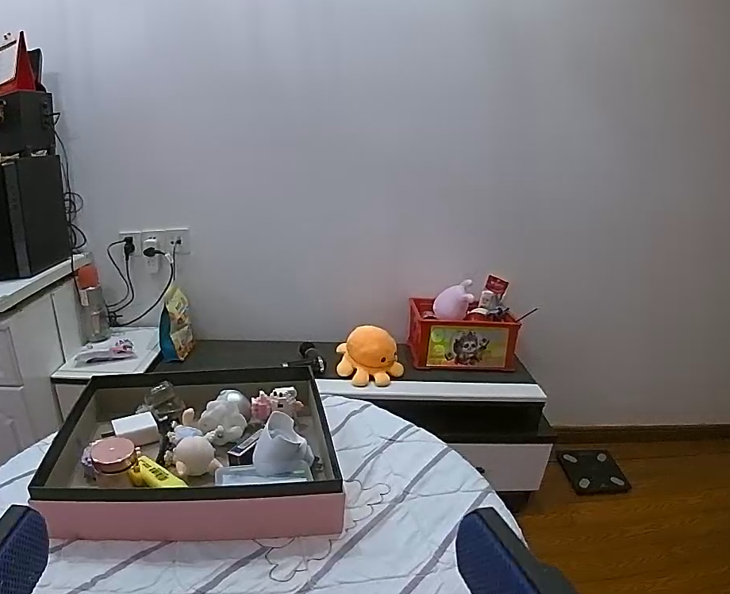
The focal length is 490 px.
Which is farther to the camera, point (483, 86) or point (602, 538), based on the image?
point (483, 86)

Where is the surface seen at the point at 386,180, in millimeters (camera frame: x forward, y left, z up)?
(1551, -78, 373)

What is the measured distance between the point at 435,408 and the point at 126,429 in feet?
3.32

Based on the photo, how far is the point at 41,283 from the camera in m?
1.21

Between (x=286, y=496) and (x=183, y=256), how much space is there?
4.381 feet

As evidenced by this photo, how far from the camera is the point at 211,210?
152.8 centimetres

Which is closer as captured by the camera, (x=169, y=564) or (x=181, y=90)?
(x=169, y=564)

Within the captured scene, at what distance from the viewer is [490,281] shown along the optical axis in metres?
1.63

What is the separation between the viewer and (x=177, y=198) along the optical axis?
59.38 inches

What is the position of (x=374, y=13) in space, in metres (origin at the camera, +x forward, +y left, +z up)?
(1.407, -0.084, 0.918)

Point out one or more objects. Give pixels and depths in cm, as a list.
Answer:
- pink box (194, 518): 36.2 cm

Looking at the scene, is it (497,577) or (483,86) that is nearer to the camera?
(497,577)

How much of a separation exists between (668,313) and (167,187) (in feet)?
6.38

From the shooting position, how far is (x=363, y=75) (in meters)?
1.46

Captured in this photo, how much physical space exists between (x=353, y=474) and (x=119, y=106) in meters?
1.47

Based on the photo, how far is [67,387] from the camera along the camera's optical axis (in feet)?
4.09

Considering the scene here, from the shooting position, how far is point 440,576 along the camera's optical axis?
1.157 feet

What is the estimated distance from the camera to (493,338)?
4.839 ft
